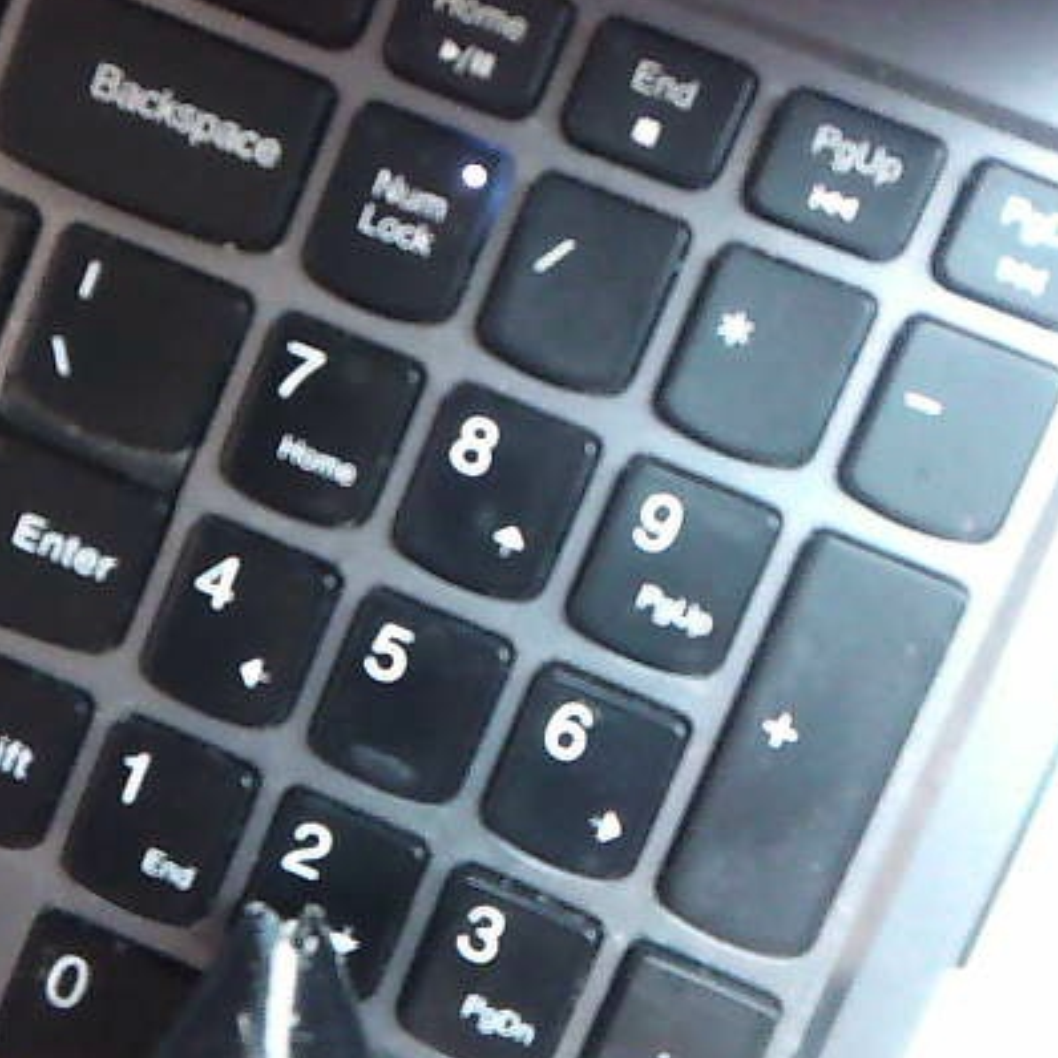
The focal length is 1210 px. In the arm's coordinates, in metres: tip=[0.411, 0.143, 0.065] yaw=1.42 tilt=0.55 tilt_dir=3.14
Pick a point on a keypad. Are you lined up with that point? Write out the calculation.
Keypad: at (400, 501)
Going straight down, the gripper lands at: (294, 873)
Offset right in the image ≈ 0.008 m
Offset up in the image ≈ 0.033 m
Image right, in the arm's axes = (cos(yaw), sin(yaw)) = (cos(1.42), sin(1.42)) = (0.150, 0.989)
Image up, in the arm's axes = (-sin(yaw), cos(yaw)) = (-0.989, 0.150)
Move = offset right × image right + offset up × image up = 0.008 × (0.150, 0.989) + 0.033 × (-0.989, 0.150) = (-0.031, 0.013) m
Goal = tip + move = (0.411, 0.143) + (-0.031, 0.013) = (0.380, 0.156) m
Distance to move = √((-0.031)² + 0.013²) = 0.034 m
Lined up (within 0.02 m)? 0.034 ≥ 0.02, so no
